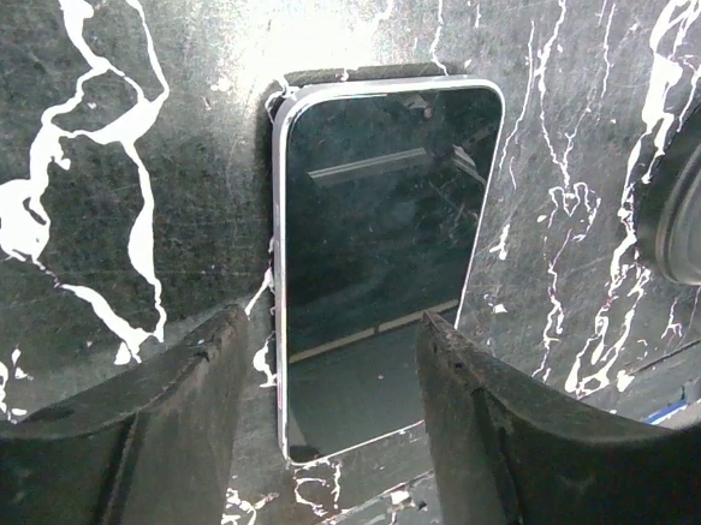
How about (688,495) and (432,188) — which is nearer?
(688,495)

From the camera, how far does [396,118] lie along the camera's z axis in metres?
0.143

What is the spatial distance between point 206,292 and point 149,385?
0.068 metres

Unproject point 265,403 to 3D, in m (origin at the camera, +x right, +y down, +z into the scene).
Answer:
(-0.031, 0.051, 0.188)

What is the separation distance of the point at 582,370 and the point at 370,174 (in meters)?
0.205

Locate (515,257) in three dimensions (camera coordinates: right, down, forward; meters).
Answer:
(0.067, -0.002, 0.212)

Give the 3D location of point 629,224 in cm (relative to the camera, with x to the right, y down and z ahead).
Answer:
(12.7, -1.8, 23.8)

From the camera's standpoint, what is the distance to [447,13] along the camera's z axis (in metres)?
0.143

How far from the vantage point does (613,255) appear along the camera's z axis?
244 mm

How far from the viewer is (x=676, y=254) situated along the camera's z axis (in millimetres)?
241

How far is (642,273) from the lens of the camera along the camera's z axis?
266mm

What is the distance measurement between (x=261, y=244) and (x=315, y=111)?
44mm

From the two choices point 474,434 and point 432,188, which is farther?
point 432,188

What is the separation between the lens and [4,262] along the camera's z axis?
4.84 inches

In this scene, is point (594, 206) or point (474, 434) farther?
point (594, 206)

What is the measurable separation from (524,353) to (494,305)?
0.047m

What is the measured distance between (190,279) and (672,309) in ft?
0.919

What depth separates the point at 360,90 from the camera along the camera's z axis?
0.441 feet

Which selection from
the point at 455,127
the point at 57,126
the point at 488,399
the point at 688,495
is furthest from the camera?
the point at 455,127

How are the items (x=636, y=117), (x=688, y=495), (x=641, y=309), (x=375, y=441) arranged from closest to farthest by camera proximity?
(x=688, y=495), (x=636, y=117), (x=375, y=441), (x=641, y=309)

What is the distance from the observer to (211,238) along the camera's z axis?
5.71 inches

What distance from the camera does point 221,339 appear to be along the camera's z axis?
116mm

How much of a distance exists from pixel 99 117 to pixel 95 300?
0.165ft
